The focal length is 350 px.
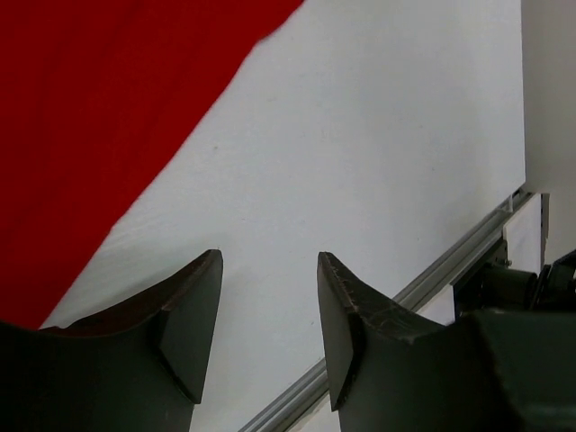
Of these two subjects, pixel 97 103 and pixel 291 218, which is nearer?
pixel 97 103

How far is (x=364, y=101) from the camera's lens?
0.298 meters

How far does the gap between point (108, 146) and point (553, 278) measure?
0.450m

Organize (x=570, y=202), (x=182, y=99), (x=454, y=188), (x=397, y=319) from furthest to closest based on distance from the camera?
(x=570, y=202)
(x=454, y=188)
(x=182, y=99)
(x=397, y=319)

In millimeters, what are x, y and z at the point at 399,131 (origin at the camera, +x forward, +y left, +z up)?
(337, -113, 84)

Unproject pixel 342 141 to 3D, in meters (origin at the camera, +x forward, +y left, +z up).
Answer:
(0.284, -0.049, 0.062)

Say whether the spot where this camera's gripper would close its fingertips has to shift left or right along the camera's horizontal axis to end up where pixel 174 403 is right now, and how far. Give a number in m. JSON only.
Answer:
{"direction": "left", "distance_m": 0.021}

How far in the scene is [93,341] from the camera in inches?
1.99

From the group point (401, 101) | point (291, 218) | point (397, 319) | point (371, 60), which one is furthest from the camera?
point (401, 101)

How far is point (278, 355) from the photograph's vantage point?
25.7 centimetres

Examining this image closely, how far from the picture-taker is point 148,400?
0.072 meters

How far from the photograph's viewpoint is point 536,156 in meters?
0.652

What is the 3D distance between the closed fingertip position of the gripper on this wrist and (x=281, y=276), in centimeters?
10.6

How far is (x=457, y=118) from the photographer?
419 mm

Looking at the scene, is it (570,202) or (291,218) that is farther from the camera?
(570,202)

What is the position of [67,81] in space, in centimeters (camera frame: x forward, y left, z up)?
(15.7, 9.6, 6.2)

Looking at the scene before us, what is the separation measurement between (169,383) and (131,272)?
0.370 feet

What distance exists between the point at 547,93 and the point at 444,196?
1.266 feet

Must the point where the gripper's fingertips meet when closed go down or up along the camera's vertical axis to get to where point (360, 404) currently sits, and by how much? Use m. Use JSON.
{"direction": "down", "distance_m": 0.022}

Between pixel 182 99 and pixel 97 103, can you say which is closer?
pixel 97 103

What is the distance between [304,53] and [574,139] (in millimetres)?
610

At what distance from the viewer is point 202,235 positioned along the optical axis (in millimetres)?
209

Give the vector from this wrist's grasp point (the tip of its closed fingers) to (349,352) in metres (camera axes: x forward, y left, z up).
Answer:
(-0.072, -0.020, -0.013)

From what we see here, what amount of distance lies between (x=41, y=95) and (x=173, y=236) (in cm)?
8.9

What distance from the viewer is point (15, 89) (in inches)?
5.72

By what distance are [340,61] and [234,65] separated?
10.3 cm

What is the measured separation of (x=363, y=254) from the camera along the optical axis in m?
0.316
